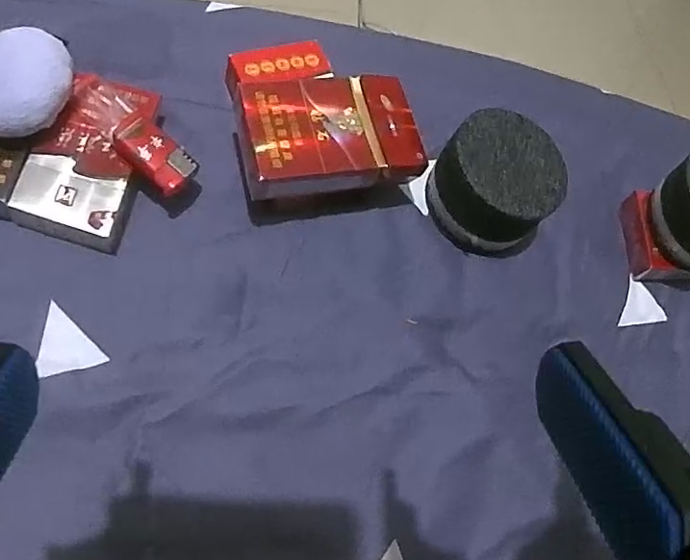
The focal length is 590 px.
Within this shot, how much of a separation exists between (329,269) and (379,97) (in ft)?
0.299

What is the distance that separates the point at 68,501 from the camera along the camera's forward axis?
23.0 centimetres

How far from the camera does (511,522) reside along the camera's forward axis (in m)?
0.284

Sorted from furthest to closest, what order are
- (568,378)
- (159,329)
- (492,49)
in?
(492,49), (159,329), (568,378)

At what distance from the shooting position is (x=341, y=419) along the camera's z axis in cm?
27.8

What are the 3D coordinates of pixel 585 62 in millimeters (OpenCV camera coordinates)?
(541, -454, 1161)

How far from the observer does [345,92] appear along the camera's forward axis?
28.4 centimetres

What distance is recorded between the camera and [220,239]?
29.0 centimetres

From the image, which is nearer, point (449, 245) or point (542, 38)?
point (449, 245)

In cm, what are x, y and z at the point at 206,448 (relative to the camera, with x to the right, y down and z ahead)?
(-6.1, 7.8, 25.7)

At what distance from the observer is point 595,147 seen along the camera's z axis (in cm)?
38.3

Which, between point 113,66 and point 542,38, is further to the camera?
point 542,38

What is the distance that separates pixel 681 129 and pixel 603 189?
0.130 m

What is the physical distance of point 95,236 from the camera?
0.256 metres

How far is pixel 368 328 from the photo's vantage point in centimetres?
29.7

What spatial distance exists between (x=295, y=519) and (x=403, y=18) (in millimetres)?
997

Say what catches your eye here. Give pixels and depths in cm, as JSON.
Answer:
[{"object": "red box", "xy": [324, 138], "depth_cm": 27.2}, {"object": "black puck", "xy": [498, 181], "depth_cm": 28.5}, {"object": "lilac ball", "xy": [21, 94], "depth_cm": 23.2}, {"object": "purple cloth", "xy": [291, 344], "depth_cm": 28.3}]

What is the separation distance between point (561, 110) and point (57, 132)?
327mm
